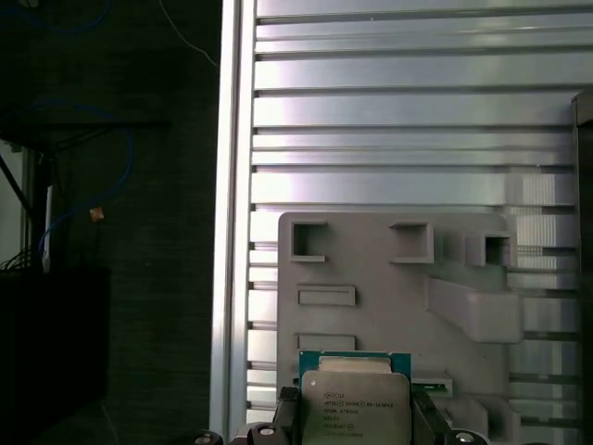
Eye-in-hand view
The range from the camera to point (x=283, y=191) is 0.374 metres.
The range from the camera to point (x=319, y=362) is 0.143 metres.
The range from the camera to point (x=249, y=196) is 0.376 metres.
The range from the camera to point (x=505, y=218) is 0.351 metres.
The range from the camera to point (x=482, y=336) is 0.210 metres.
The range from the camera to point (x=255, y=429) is 0.104 metres.
